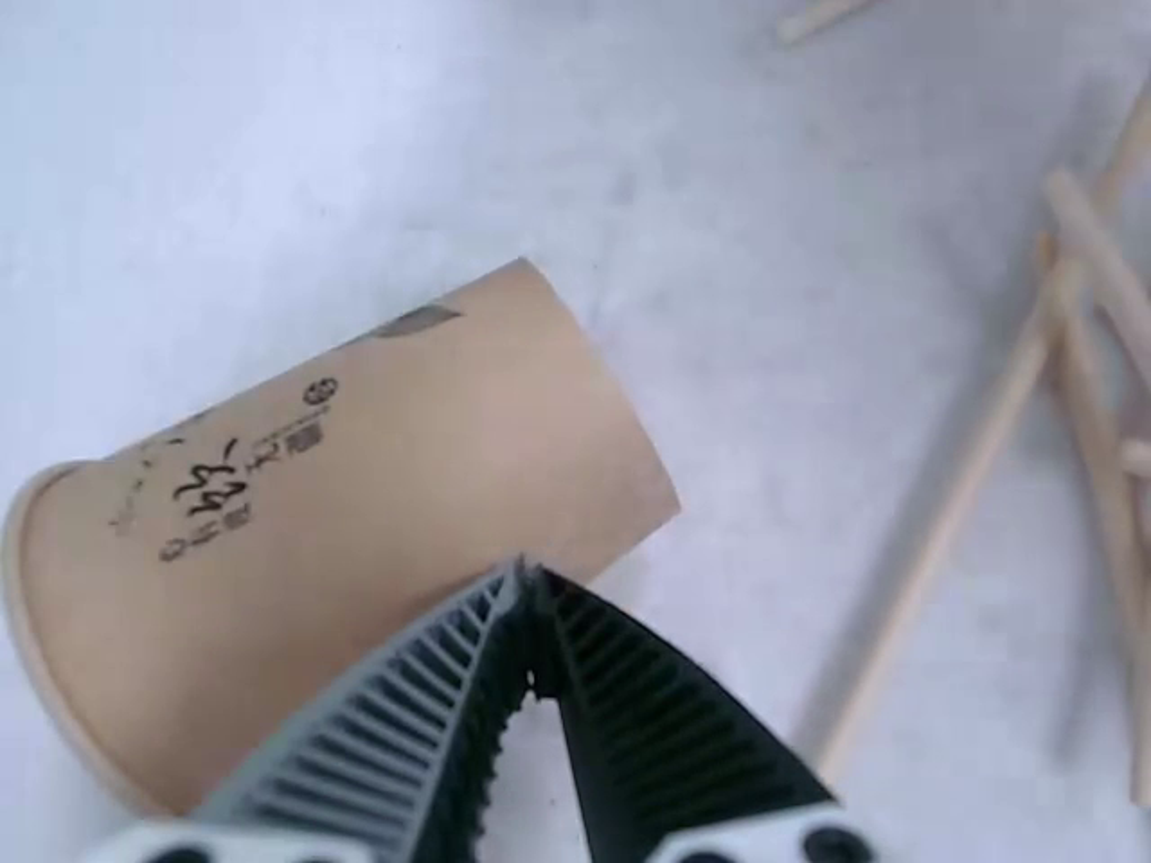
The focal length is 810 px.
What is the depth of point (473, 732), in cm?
9.5
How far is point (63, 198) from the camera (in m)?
0.22
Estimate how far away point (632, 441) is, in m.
0.13
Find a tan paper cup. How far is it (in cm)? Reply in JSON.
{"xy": [202, 574], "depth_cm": 11.1}
